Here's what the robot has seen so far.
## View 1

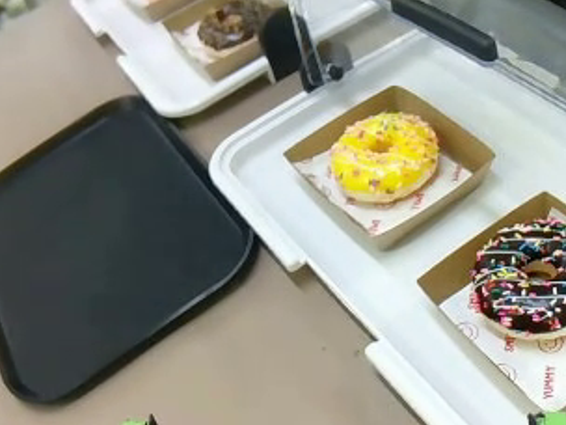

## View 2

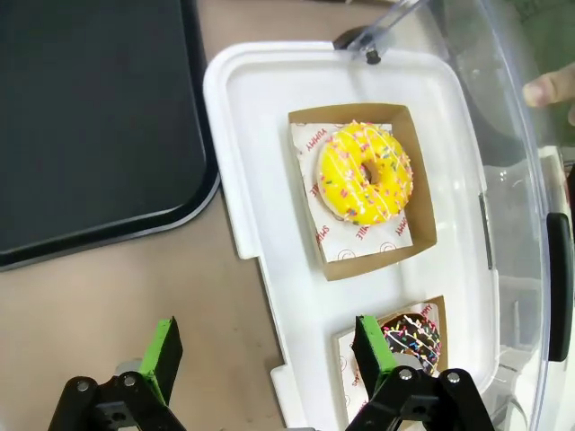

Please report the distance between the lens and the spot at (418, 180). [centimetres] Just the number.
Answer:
25.8
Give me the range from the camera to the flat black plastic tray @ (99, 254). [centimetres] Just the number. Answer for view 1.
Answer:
64.5
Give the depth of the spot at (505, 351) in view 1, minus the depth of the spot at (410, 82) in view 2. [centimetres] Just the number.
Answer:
15.4
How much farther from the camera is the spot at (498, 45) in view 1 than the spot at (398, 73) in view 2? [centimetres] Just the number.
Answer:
11.0
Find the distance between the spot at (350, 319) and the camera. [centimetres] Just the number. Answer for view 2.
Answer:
25.9
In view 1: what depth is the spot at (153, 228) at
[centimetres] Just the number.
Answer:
64.5
